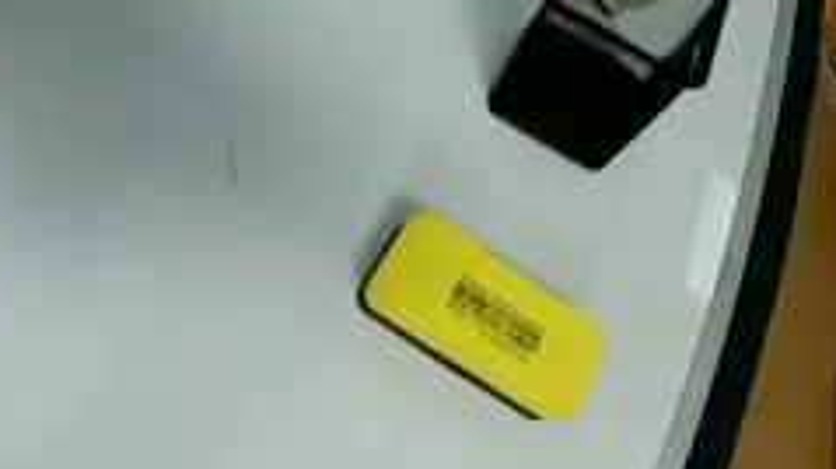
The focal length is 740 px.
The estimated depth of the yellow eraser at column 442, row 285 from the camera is 31.7 cm.
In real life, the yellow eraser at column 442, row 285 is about 11.1 cm long.
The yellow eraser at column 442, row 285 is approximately 5.3 cm in width.
